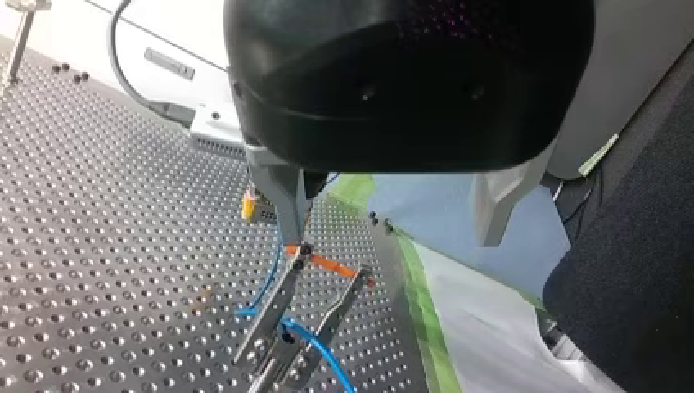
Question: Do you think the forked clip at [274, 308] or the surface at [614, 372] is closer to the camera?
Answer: forked clip at [274, 308]

